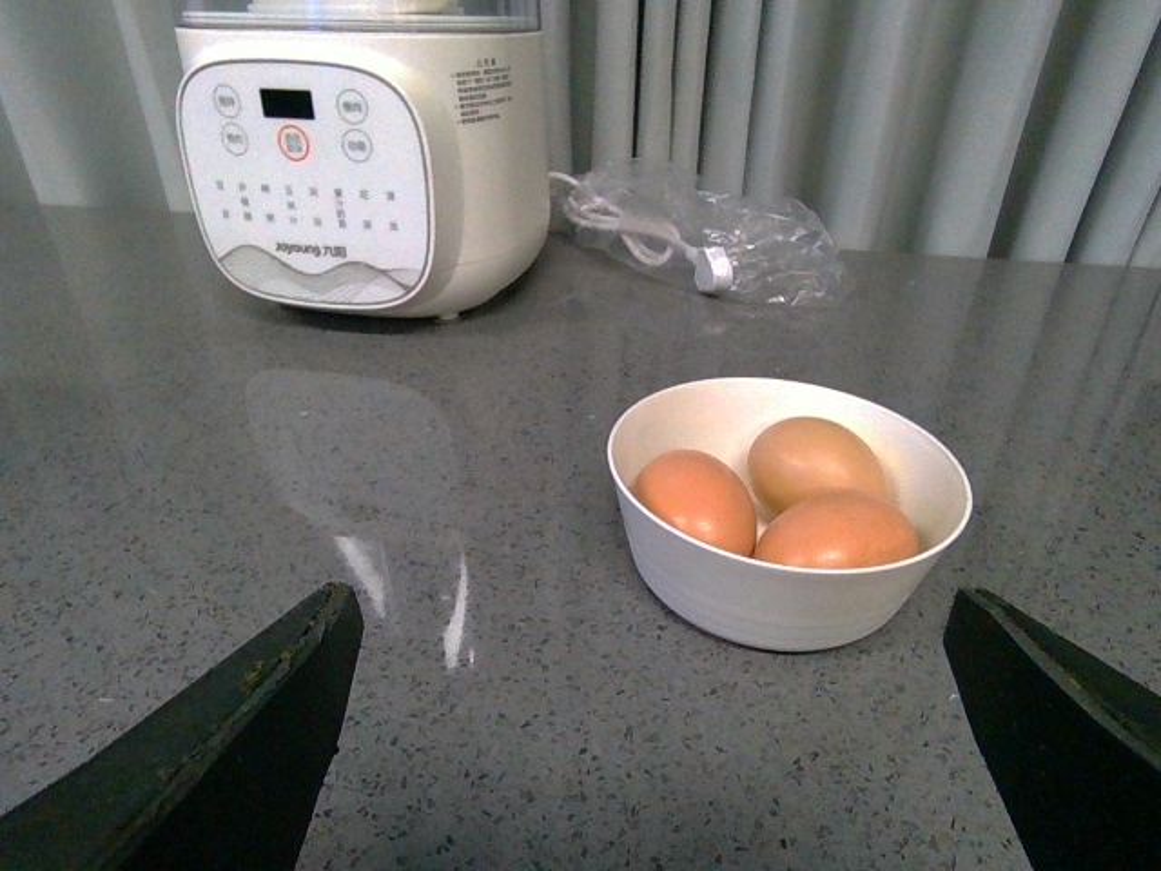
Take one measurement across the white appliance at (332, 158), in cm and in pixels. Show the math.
True size ≈ 21.4 cm
Edges: (184, 158), (545, 158)
Apparent size = 545 − 184 = 361 px
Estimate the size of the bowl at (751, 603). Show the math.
True size ≈ 10.5 cm
Edges: (623, 514), (969, 514)
Apparent size = 969 − 623 = 346 px
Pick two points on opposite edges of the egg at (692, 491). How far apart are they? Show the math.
True size ≈ 4.2 cm
Edges: (645, 468), (755, 523)
Apparent size = √((755 − 645)² + (523 − 468)²) = 123 px
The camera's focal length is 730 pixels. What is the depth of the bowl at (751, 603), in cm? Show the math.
Distance = focal length × true size / apparent size = 730 × 10.5 / 346 = 22.2 cm
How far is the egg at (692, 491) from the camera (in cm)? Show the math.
Distance = focal length × true size / apparent size = 730 × 4.2 / 123 = 24.9 cm
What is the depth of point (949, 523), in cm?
22.4
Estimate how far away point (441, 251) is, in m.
0.41
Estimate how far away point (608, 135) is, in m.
0.61
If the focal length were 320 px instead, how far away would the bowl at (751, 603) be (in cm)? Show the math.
Distance = focal length × true size / apparent size = 320 × 10.5 / 346 = 9.7 cm
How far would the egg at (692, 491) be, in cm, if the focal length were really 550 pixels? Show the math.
Distance = focal length × true size / apparent size = 550 × 4.2 / 123 = 18.8 cm
